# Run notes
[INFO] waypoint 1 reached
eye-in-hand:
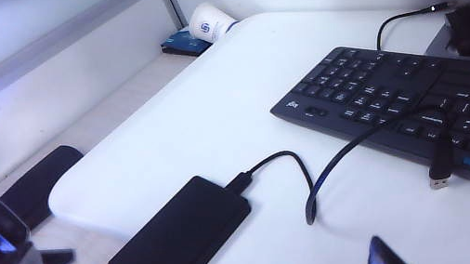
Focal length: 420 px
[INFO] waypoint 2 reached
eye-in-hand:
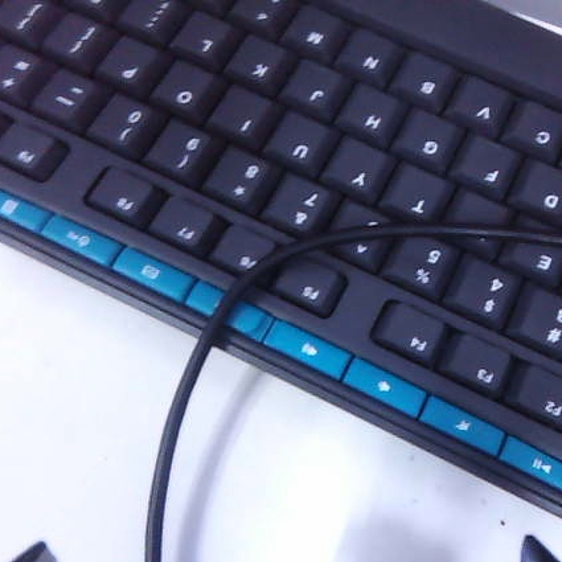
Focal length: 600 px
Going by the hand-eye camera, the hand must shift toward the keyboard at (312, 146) up.
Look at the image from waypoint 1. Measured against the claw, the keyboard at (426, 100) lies right.
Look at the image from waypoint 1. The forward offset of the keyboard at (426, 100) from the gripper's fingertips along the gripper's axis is 27.1 centimetres.
